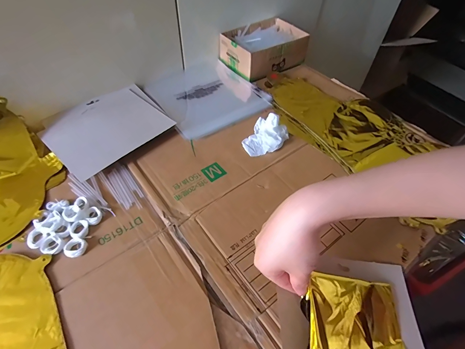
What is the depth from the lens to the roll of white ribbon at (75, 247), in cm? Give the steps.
Edges: (63, 247), (87, 247)
Physical size parallel to the image plane: about 3.2 cm
Size in pixels = 87 - 63 = 24 px
Focal length: about 270 px
Distance from the camera = focal length * physical size / size in pixels = 270 * 3.2 / 24 = 36.0 cm
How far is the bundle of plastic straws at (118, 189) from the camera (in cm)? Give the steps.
Edges: (109, 167), (140, 207)
Physical size parallel to the image plane: about 8.1 cm
Size in pixels = sqrt((140 - 109)^2 + (207 - 167)^2) = 51 px
Distance from the camera = focal length * physical size / size in pixels = 270 * 8.1 / 51 = 42.9 cm
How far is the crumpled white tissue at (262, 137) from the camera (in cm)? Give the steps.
Edges: (245, 151), (284, 125)
Physical size parallel to the image plane: about 8.5 cm
Size in pixels = sqrt((284 - 245)^2 + (151 - 125)^2) = 47 px
Distance from the camera = focal length * physical size / size in pixels = 270 * 8.5 / 47 = 48.8 cm
